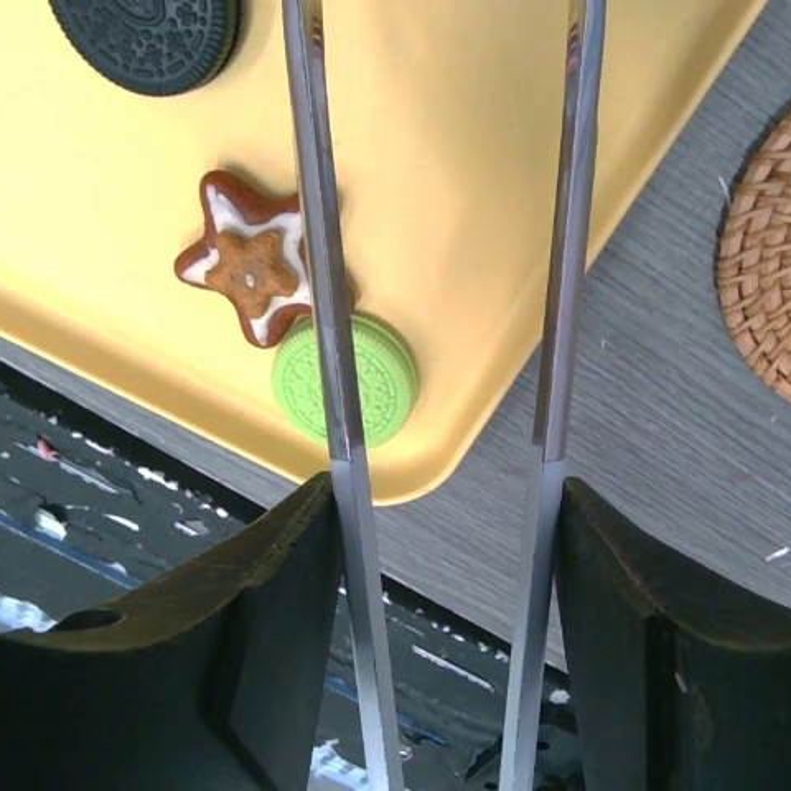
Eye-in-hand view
1. If the wrist rolled 180 degrees so the camera is upside down, would the black round cookie at pixel column 155, row 42 show up to the left or right of the green round cookie at pixel column 388, row 379?
right
2. When the black round cookie at pixel column 155, row 42 is dragged toward the photo's centre, which side of it trails, right or left?
left
